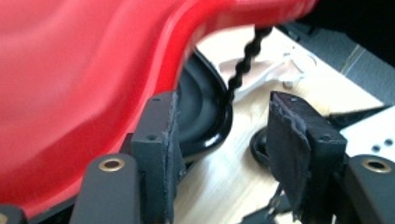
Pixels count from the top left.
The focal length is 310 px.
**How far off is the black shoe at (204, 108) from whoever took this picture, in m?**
About 0.376 meters.

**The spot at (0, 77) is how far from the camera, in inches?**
About 4.3 inches.

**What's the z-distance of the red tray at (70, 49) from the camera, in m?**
About 0.121 meters.

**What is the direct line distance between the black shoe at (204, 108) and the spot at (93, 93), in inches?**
About 10.1 inches.

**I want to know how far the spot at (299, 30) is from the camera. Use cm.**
About 174.6 centimeters.

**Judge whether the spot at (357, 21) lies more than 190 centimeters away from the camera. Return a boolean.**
False

